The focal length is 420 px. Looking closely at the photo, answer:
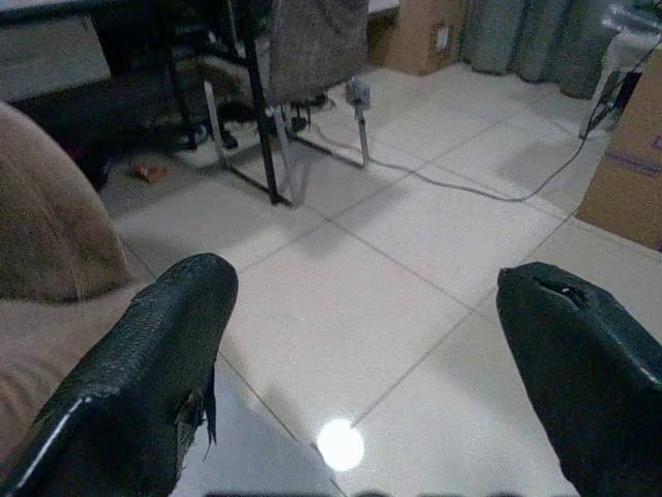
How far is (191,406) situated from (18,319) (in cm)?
74.2

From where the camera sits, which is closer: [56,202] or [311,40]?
[56,202]

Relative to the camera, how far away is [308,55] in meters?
1.19

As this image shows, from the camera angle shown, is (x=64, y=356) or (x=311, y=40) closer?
(x=64, y=356)

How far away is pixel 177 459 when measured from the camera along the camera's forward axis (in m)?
0.07

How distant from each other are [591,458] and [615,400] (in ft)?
0.04

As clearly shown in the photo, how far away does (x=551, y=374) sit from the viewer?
7.9 centimetres

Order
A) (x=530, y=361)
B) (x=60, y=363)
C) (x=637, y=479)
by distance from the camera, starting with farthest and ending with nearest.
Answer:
(x=60, y=363)
(x=530, y=361)
(x=637, y=479)

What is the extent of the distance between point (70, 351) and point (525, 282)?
660mm

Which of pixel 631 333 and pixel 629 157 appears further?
pixel 629 157

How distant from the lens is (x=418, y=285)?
118.5cm

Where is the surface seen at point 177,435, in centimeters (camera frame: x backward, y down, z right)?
(-7.0, 3.1, -2.6)

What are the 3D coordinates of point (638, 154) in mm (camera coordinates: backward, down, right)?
(-1158, -261, 841)

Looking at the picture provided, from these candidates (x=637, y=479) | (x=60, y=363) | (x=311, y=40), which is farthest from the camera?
(x=311, y=40)

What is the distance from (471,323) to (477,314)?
38 millimetres

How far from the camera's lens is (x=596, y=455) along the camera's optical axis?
0.225ft

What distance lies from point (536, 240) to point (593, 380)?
1379 millimetres

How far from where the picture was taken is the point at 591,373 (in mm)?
68

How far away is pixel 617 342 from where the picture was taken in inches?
2.56

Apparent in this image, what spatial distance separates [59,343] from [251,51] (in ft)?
2.94

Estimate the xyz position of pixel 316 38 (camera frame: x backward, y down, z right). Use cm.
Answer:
(-115.4, -57.8, -5.2)

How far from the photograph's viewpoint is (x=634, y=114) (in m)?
1.11

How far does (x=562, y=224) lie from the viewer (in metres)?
1.37
